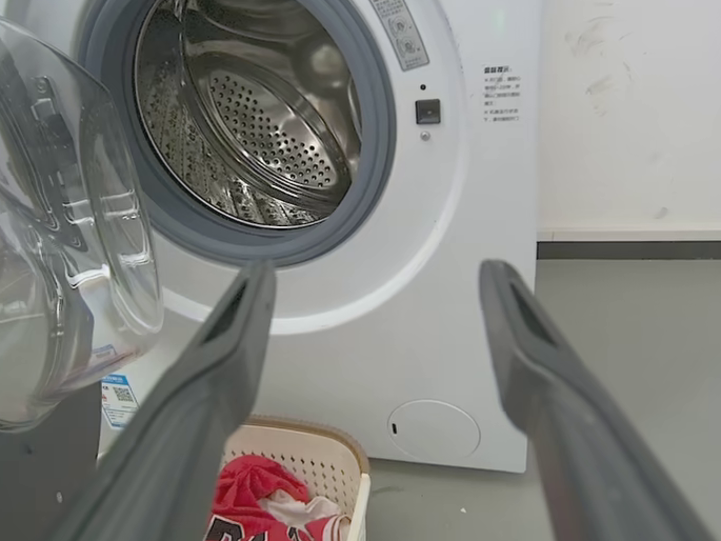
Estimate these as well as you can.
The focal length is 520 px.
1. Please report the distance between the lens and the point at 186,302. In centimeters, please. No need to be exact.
64
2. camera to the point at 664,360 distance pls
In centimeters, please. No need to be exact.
83
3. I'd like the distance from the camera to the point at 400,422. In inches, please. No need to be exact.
26
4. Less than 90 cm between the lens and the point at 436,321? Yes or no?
Yes.
